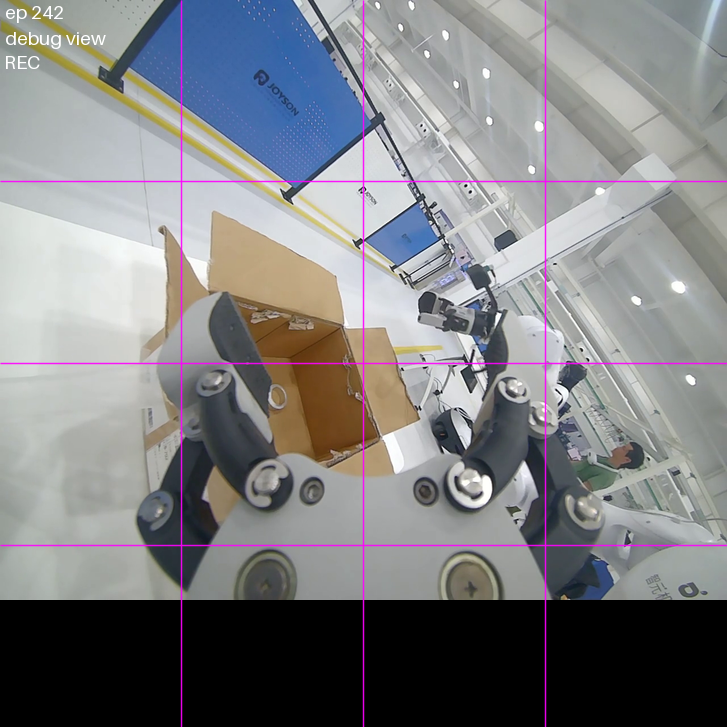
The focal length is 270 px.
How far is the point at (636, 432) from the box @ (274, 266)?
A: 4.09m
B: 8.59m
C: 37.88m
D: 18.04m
B
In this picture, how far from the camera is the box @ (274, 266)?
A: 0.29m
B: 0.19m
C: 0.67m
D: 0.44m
D
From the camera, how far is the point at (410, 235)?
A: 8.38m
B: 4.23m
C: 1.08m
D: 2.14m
B
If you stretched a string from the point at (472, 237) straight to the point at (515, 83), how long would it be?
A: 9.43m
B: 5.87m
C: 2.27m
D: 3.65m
D
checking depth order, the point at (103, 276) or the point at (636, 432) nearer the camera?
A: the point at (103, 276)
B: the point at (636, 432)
A
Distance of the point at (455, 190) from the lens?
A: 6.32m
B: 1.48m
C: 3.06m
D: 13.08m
A
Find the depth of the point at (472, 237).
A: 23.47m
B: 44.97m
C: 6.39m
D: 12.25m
C
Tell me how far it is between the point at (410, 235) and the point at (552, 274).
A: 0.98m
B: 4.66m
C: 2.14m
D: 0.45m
B
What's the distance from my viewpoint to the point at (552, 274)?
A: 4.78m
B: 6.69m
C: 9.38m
B
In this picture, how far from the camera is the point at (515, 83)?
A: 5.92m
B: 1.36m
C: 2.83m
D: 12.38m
A
